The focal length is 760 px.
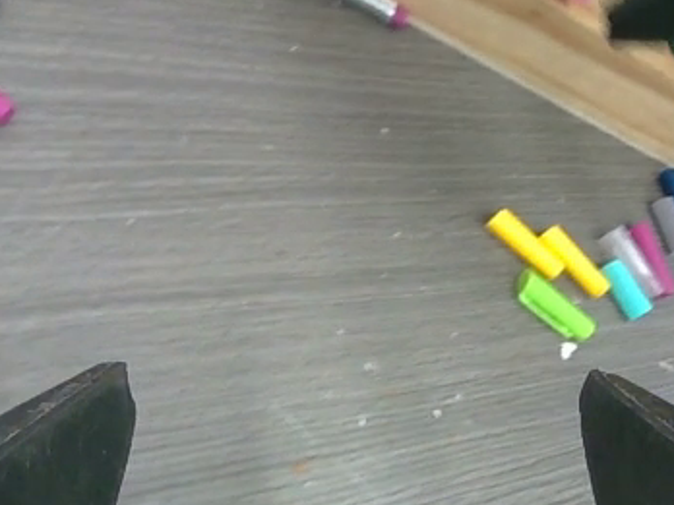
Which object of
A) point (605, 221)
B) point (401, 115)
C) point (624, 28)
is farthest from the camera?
point (605, 221)

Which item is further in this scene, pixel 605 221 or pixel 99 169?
pixel 605 221

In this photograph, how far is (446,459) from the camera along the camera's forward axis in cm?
29.1

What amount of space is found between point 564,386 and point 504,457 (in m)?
0.051

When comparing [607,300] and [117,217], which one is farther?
[607,300]

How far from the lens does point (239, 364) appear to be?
0.887ft

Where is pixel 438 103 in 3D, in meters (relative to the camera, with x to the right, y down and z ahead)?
(0.050, -0.072, 0.372)

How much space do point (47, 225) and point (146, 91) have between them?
71mm

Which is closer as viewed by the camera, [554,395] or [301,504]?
[301,504]

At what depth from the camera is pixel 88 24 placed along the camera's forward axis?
0.302 metres

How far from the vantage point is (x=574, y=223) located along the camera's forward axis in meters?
0.382

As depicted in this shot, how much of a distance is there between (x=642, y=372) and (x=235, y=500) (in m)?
0.215

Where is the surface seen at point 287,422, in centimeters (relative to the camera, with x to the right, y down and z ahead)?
(-1.7, 6.1, 26.9)

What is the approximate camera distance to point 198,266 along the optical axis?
280 millimetres

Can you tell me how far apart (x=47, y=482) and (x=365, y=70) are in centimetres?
28.3

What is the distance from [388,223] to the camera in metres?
0.328

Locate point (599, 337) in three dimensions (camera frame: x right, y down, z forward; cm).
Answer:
(12.6, 4.1, 35.7)

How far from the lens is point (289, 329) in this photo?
28.5 centimetres

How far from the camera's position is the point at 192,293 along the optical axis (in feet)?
0.898

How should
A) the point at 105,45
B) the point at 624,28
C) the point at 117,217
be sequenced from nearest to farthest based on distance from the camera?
the point at 624,28
the point at 117,217
the point at 105,45

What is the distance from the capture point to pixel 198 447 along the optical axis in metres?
0.251

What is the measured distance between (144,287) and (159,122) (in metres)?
0.069

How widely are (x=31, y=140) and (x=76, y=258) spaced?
4.6 centimetres
